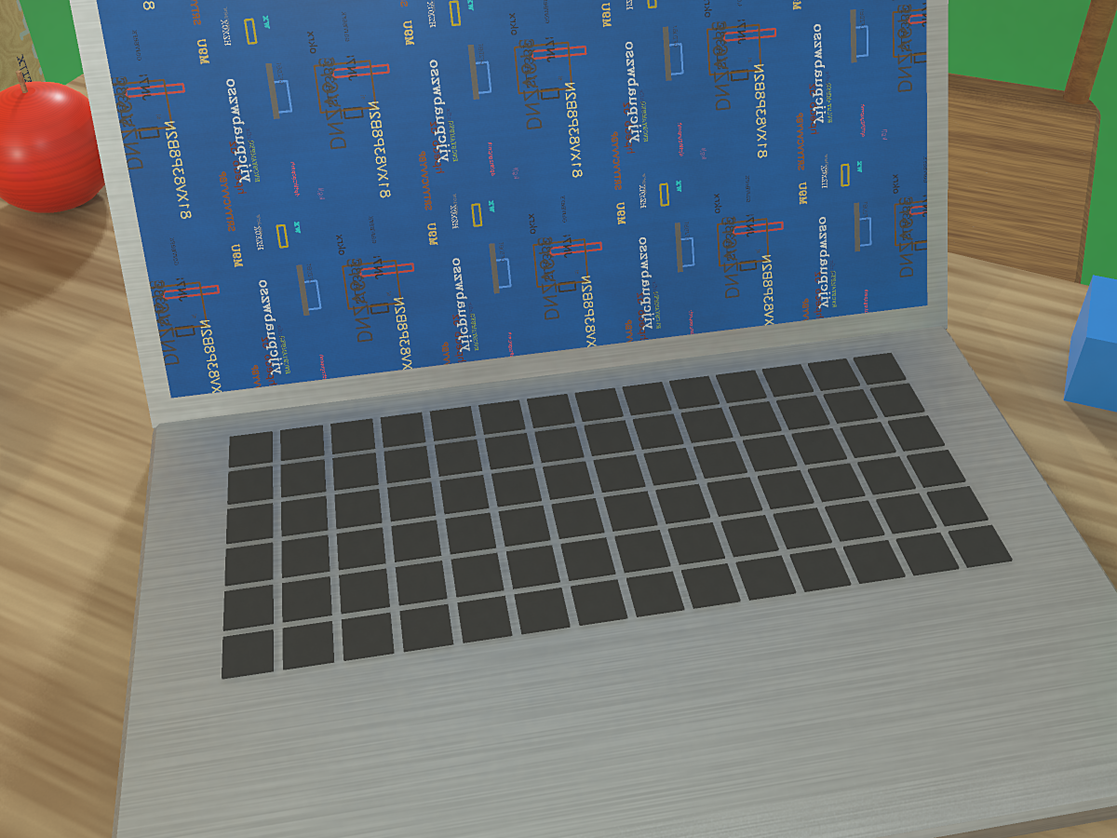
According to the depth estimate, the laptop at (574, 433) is 461 mm from the camera.
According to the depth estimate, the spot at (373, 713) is 373 mm from the camera.
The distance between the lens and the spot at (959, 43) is 2491 mm.
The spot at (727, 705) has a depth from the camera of 373 mm.
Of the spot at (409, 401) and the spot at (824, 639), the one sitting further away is the spot at (409, 401).
